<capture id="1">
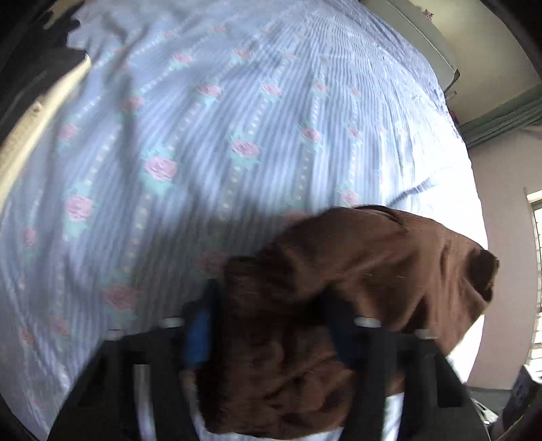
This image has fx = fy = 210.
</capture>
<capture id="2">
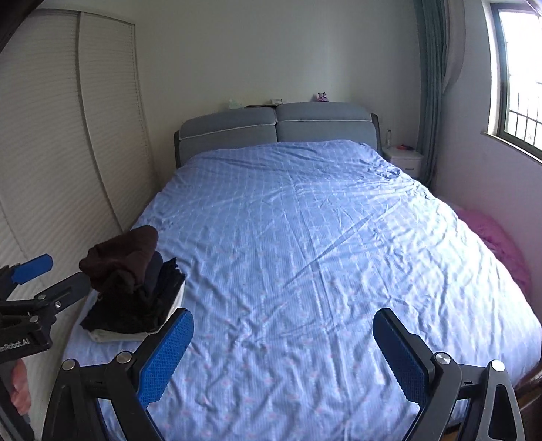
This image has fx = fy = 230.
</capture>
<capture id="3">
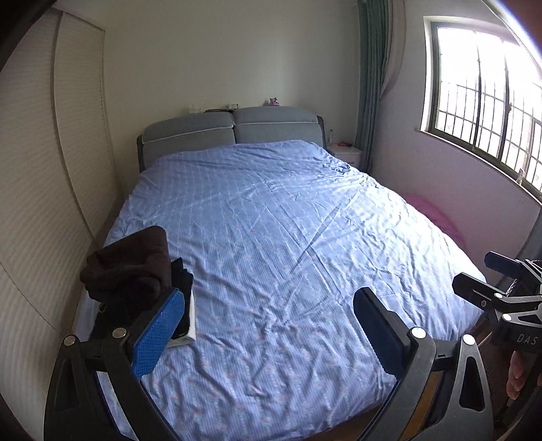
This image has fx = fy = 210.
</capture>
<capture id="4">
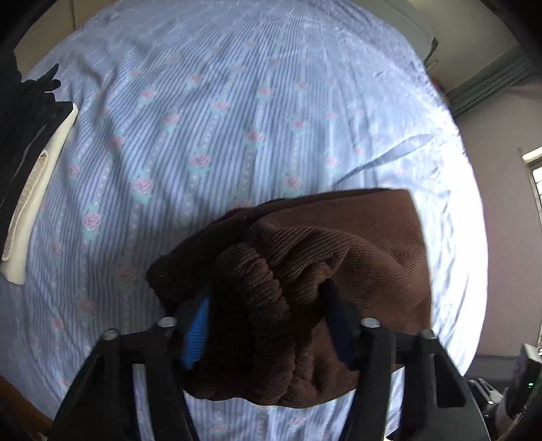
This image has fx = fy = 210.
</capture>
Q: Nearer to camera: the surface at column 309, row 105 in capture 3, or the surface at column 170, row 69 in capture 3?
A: The surface at column 170, row 69 in capture 3
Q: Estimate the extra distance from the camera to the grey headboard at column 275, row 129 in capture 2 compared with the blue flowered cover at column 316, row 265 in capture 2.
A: Approx. 47.3 inches
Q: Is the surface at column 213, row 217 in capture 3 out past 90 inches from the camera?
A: No
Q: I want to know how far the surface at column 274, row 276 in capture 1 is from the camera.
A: Approx. 3.7 inches
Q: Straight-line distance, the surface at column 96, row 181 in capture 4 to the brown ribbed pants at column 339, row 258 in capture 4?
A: Approx. 9.3 inches
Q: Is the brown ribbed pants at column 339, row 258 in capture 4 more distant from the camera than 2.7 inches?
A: Yes
